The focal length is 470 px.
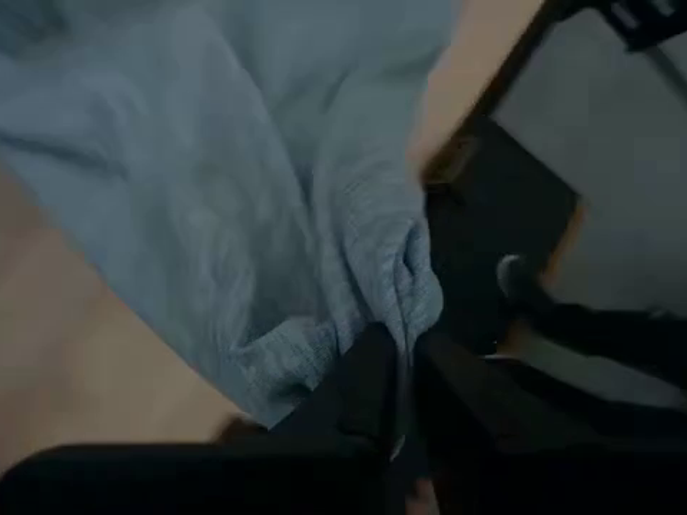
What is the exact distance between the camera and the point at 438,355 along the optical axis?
8.3 centimetres

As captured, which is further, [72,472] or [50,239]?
[50,239]

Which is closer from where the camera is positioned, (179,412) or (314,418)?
(314,418)

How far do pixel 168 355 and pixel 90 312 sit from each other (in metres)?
0.057

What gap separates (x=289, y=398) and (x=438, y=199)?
0.243m

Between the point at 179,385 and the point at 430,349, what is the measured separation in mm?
288

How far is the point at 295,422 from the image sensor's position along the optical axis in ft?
0.202

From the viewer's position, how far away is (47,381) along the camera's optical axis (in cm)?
30.8

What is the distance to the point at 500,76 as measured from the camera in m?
0.384

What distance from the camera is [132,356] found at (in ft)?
1.057

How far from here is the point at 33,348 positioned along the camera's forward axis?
1.001 feet

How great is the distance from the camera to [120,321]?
1.046 feet

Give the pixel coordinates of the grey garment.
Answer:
(381, 308)

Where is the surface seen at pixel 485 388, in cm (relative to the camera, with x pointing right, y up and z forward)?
(2.2, -2.0, 7.0)

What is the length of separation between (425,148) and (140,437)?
301 mm

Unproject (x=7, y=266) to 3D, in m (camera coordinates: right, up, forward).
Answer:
(-0.212, -0.006, 0.299)

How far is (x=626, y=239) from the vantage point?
4.749ft

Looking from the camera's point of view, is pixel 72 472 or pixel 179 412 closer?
pixel 72 472
